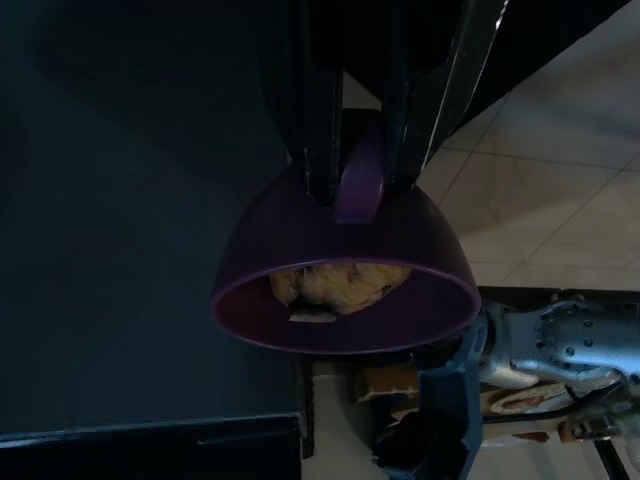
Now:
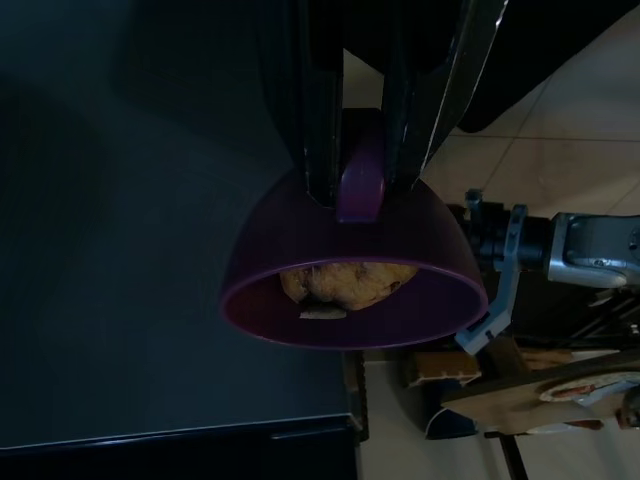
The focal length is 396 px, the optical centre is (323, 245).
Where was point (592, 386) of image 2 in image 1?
[541, 397]
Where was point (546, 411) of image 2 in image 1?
[497, 423]
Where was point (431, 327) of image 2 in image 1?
moved
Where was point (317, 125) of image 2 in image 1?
on the gripper
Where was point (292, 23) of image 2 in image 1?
on the gripper
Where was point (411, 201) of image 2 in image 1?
on the gripper
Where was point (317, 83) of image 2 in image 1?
on the gripper
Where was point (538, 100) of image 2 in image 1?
[495, 116]
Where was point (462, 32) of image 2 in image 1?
on the gripper
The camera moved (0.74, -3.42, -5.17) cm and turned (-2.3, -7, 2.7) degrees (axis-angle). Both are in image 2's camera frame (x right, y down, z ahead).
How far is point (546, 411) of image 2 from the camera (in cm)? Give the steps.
Same point in image 1: (497, 423)
Lens distortion: small
With the camera's turn undone = (497, 423) rotated by (2.3, 7, -2.7) degrees = (563, 405)
Shift in x = 563 - 546 = 17 px
Pixels from centre = 563 - 323 = 240 px
Depth = (focal length × move right - pixels from centre × move ahead) / shift = (396 × 0.74 - 240 × (-5.17)) / 17 = (293.04 - (-1240.8)) / 17 = 1533.84 / 17 = 90.2 cm
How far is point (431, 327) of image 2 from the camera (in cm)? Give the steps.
Same point in image 1: it moved, so can't triangulate
Depth ≈ 16.0 cm
